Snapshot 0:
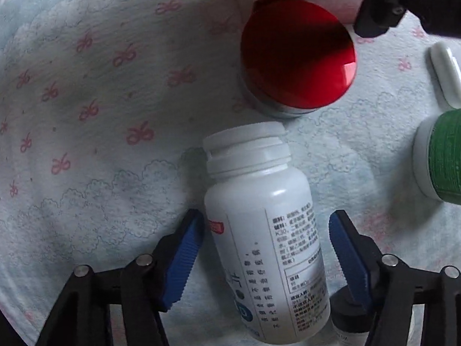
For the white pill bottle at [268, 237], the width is 4.5 cm.
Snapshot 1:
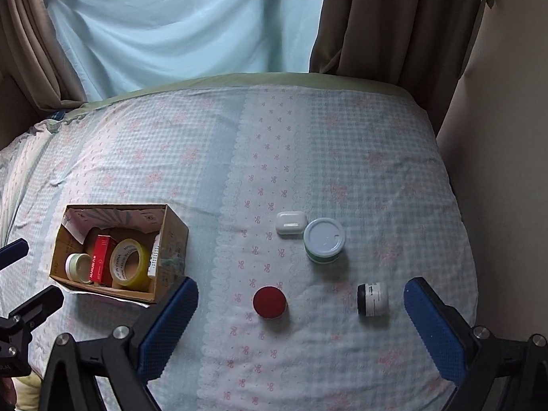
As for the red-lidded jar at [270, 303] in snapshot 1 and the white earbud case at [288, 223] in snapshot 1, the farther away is the white earbud case.
